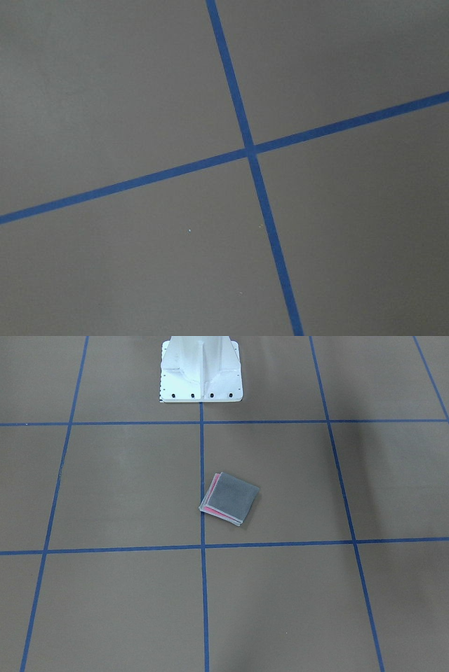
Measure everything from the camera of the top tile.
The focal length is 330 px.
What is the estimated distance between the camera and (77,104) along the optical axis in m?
0.38

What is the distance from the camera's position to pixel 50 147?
0.39 metres

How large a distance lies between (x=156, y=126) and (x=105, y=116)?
62 mm

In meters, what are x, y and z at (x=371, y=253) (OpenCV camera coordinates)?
(0.153, 0.088, 0.337)

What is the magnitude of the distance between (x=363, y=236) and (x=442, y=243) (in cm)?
7.8

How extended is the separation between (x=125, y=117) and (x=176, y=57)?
0.09 metres

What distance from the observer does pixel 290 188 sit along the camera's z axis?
13.74 inches

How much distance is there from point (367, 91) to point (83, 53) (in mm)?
323

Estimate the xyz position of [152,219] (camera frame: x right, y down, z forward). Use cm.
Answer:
(-8.1, 5.6, 36.7)

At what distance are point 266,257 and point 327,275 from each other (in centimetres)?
6.6

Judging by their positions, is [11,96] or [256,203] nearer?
[256,203]

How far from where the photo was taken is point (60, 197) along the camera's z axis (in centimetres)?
38.2

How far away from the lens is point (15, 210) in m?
0.39

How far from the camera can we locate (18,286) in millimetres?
385

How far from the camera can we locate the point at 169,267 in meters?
0.36

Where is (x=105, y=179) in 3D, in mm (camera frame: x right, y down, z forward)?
(-137, 12, 375)

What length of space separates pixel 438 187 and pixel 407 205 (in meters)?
0.04

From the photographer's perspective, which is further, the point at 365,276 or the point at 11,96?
the point at 11,96

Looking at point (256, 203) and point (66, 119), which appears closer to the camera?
point (256, 203)

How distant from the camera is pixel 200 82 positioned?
36.4 cm

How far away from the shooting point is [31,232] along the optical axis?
15.15 inches
